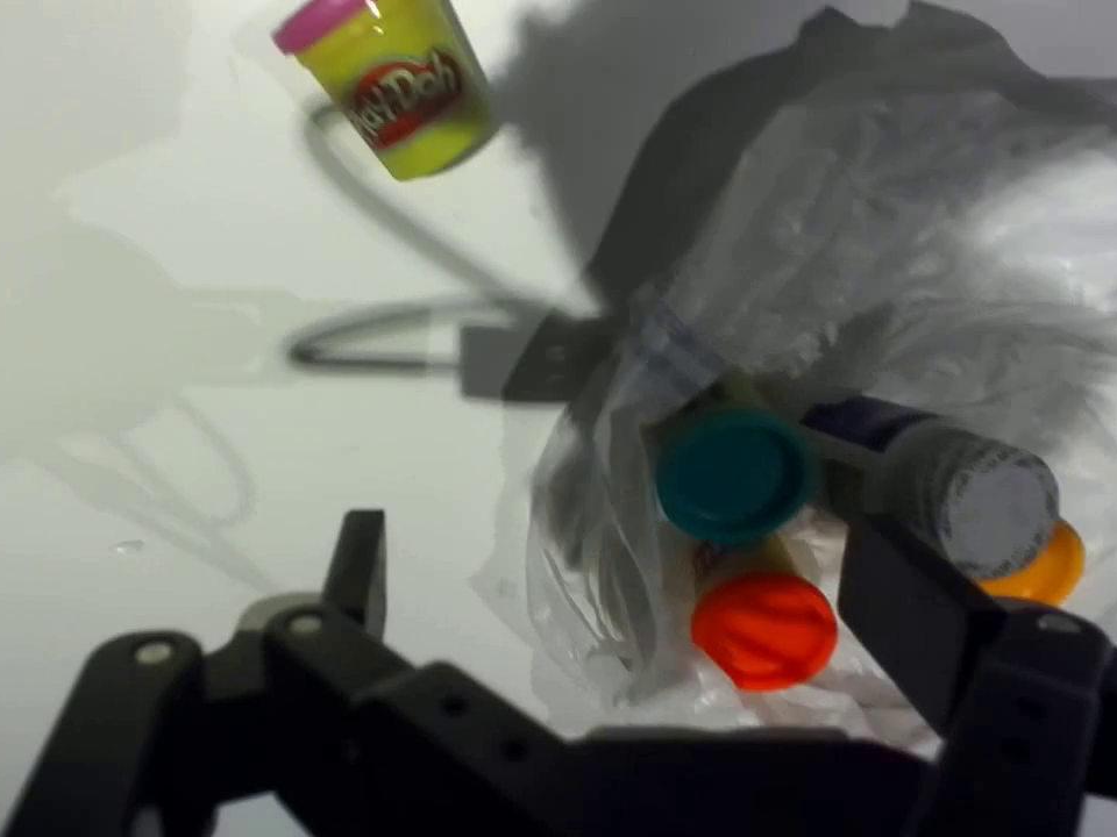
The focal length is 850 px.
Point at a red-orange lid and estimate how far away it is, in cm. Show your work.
Pixel: (763, 634)
Edges: (715, 577), (814, 675)
Size in the image = √((814 - 715)² + (675 - 577)²) = 139 px
Physical size ≈ 5.2 cm
Distance = focal length · physical size / size in the image = 850 · 5.2 / 139 = 31.8 cm
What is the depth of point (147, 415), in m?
0.351
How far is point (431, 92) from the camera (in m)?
0.248
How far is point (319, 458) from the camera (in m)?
0.356
